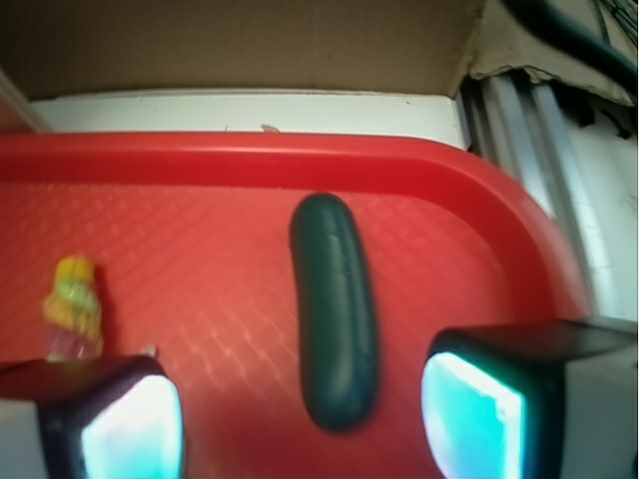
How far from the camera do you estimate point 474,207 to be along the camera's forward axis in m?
0.125

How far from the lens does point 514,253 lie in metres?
0.117

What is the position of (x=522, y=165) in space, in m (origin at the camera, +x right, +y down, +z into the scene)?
(0.091, -0.033, 0.132)

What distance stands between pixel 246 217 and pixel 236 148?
0.090 feet

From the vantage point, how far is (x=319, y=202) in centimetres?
12.3

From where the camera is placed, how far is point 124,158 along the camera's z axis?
13.4 cm

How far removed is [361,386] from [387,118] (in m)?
0.129

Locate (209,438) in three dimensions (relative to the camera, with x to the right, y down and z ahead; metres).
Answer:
(-0.031, 0.064, 0.105)

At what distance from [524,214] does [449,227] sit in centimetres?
2.6

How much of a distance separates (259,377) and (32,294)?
0.100 meters

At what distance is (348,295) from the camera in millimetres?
105

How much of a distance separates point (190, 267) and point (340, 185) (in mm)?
68

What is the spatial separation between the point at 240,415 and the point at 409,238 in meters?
0.088

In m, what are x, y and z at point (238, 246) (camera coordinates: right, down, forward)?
(-0.025, 0.001, 0.128)

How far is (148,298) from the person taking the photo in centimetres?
12.1

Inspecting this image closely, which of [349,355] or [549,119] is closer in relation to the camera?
[349,355]

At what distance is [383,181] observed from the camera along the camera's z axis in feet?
0.431

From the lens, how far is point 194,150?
5.12 inches

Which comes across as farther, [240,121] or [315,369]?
[240,121]

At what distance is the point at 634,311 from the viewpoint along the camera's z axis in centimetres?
11.6

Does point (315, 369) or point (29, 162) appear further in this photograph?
point (29, 162)
